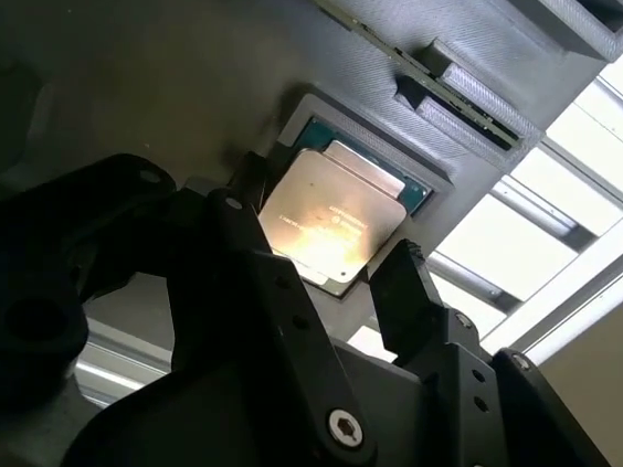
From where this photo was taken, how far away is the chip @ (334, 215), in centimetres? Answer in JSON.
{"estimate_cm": 14.5}
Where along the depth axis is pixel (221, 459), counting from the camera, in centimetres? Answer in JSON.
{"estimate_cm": 6.0}
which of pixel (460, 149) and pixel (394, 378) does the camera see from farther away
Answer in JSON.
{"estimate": "pixel (460, 149)"}
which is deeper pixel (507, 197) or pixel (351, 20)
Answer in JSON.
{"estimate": "pixel (507, 197)"}
